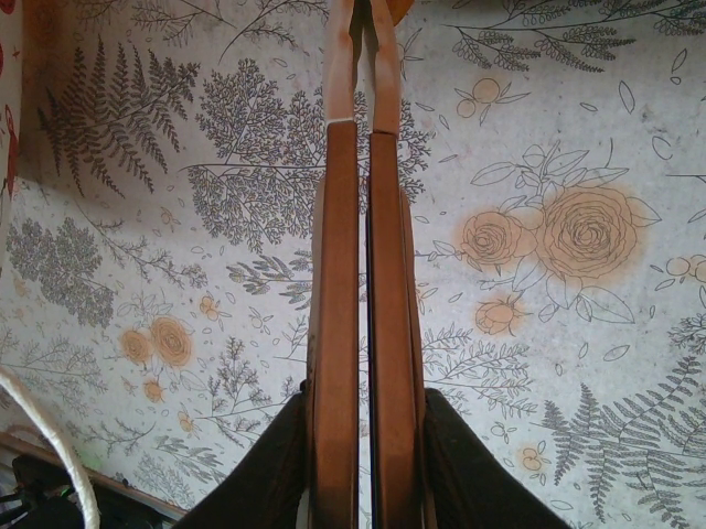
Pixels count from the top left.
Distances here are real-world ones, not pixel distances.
> Based on this photo, what's the distance between pixel (83, 365) and pixel (186, 21)?
297 millimetres
> Which one's further back, pixel (501, 308) or pixel (148, 23)?
pixel (148, 23)
> Please tell me the depth of pixel (186, 21) as seen from the camera.
243 millimetres
> How far into the scene is pixel (310, 141), counting from the camera?
231 millimetres
